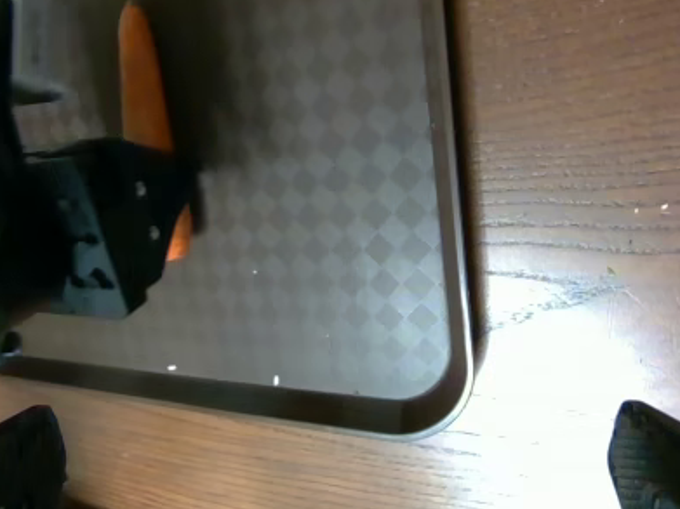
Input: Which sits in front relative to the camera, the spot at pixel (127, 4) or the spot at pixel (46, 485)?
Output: the spot at pixel (46, 485)
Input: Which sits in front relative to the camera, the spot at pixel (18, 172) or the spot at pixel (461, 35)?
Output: the spot at pixel (18, 172)
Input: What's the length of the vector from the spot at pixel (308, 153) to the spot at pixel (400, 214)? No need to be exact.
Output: about 6 cm
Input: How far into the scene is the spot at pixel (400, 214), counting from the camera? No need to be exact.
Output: about 27 cm
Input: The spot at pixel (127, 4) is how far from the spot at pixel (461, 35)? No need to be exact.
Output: about 17 cm
